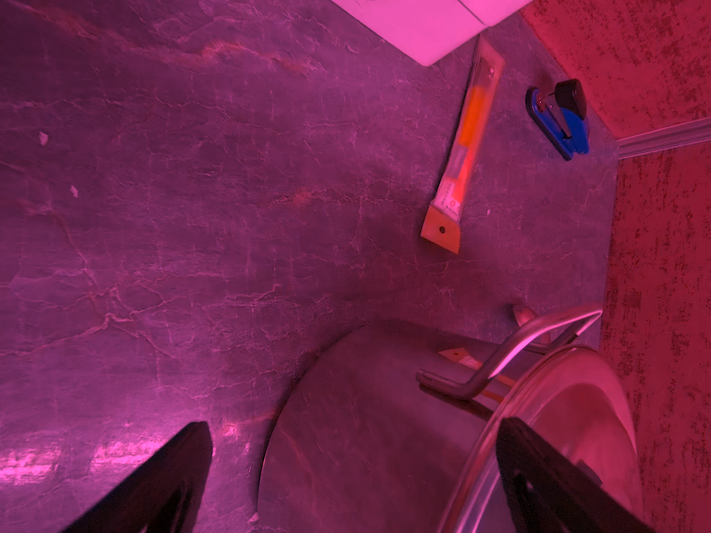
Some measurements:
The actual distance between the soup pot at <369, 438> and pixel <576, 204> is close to 59cm.
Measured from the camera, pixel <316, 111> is 26cm away.
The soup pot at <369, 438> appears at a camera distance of 18cm.
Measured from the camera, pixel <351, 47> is 28cm away.
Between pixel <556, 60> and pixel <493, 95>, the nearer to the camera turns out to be pixel <493, 95>.
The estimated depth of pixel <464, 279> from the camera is 38cm.
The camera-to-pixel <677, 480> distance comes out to 57cm.
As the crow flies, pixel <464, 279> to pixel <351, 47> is 27cm.
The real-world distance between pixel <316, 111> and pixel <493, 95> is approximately 25cm.
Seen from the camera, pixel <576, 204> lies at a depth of 55cm.
